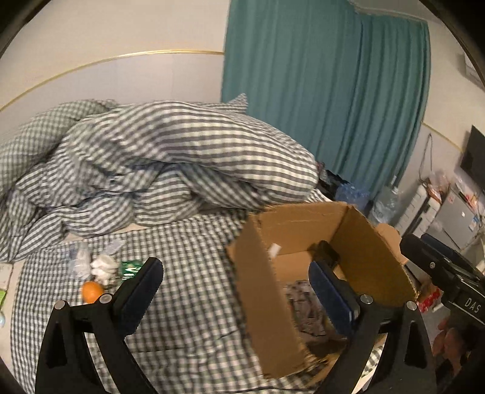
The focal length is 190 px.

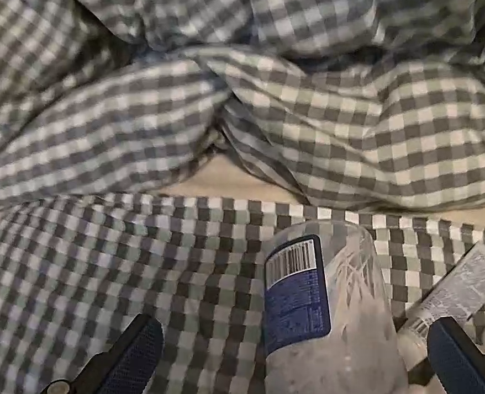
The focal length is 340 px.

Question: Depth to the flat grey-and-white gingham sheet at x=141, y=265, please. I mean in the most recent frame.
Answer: 217 millimetres

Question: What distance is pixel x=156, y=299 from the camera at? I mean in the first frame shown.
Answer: 329 millimetres

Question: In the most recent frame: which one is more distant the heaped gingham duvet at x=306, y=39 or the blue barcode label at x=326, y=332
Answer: The heaped gingham duvet

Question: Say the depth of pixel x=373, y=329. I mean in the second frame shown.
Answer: 128 millimetres

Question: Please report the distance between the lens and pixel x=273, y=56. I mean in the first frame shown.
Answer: 1126 millimetres

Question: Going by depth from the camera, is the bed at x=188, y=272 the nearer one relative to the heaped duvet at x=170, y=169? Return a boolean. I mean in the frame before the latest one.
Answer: True

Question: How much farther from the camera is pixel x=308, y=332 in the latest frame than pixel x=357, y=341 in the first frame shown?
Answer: 80 millimetres

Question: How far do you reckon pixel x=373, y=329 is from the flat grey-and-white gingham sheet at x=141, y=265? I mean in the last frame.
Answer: 151 millimetres

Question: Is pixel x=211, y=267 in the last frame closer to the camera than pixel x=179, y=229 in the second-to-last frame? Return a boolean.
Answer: True

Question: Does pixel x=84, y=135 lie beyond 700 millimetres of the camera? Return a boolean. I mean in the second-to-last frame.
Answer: False

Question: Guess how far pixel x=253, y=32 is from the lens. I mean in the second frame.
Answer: 211 millimetres

